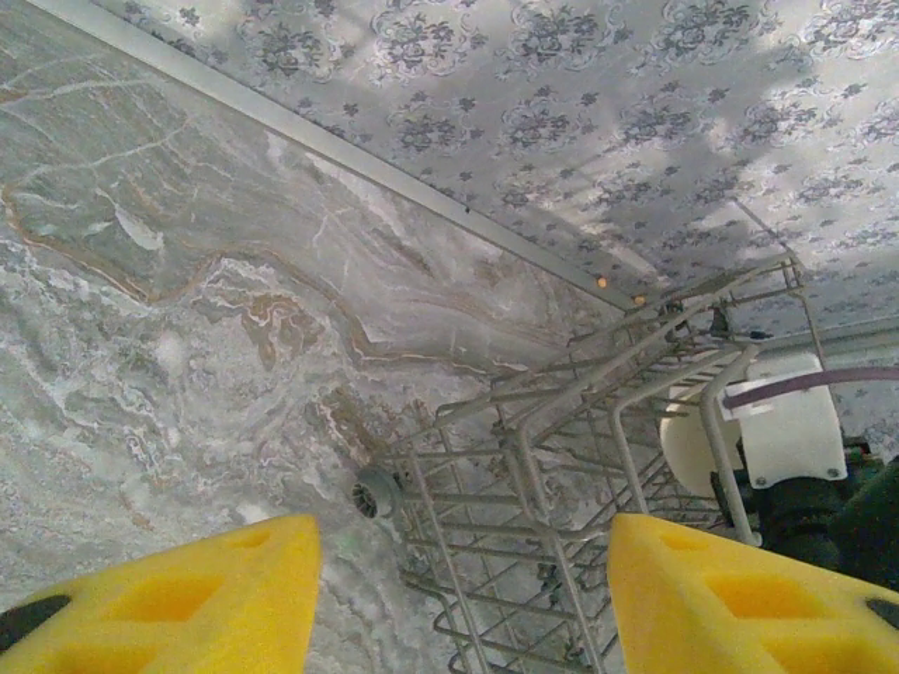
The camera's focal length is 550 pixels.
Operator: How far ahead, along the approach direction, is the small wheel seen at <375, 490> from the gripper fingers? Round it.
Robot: 19 centimetres
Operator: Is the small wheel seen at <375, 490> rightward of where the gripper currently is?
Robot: nope
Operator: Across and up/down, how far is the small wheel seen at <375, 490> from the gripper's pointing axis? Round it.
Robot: 5 centimetres to the left; 16 centimetres down
